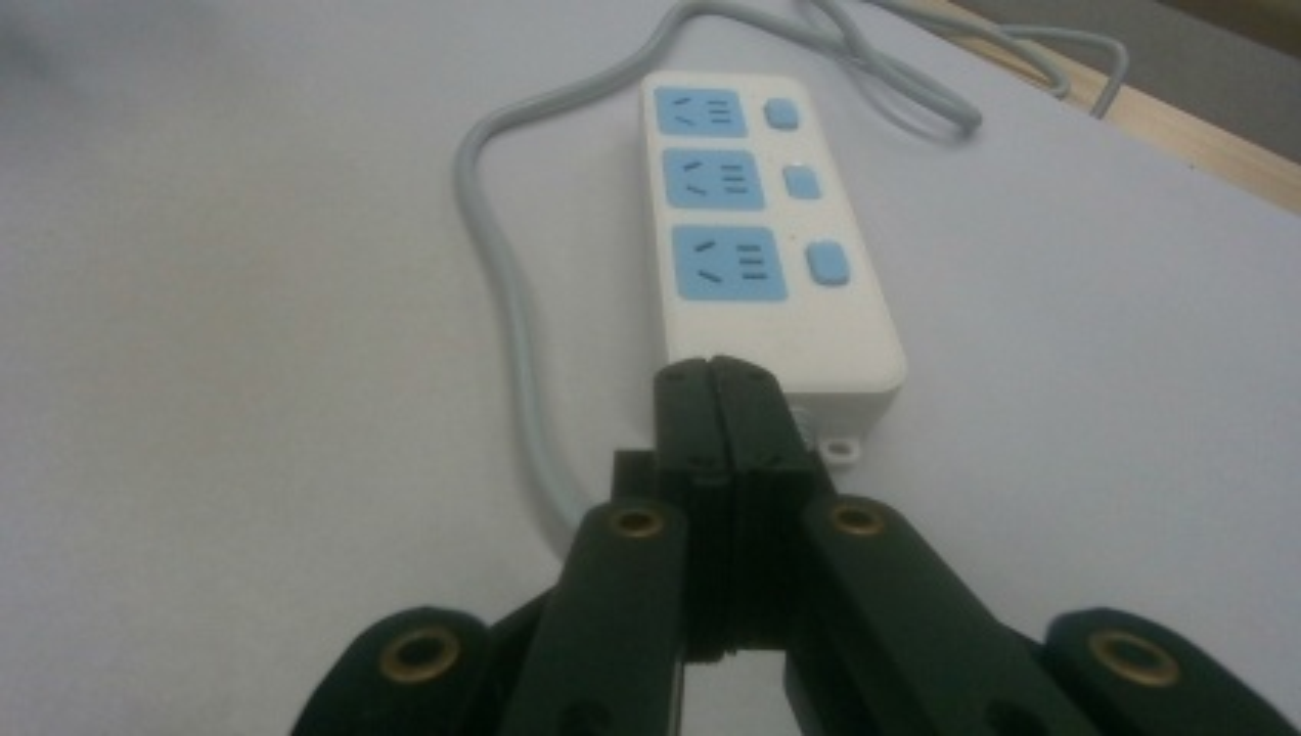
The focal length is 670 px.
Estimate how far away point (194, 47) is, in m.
0.309
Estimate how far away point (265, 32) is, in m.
0.321
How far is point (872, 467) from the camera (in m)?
0.205
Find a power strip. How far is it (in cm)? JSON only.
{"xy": [771, 289], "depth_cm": 20.5}
